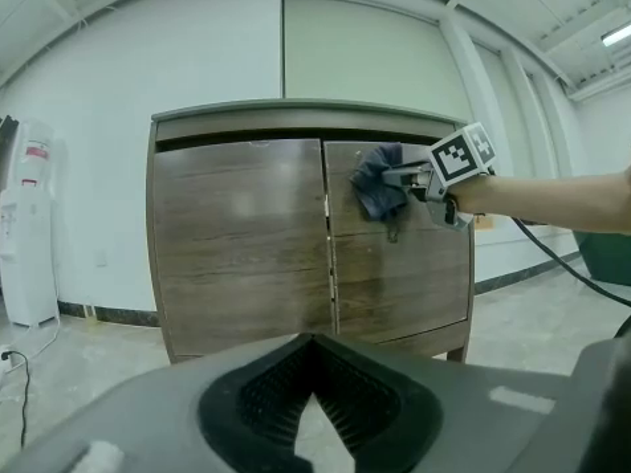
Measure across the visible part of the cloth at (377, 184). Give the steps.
Actual size ≈ 14.2 cm
Opposite edges: (374, 148), (381, 220)
Size in the image = √((381 − 374)² + (220 − 148)²) = 72 px
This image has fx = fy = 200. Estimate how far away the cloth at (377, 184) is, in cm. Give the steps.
Depth = focal length × actual size / size in the image = 200 × 14.2 / 72 = 39.4 cm
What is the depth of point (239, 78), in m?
0.869
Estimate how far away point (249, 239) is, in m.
0.374
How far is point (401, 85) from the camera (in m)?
1.140
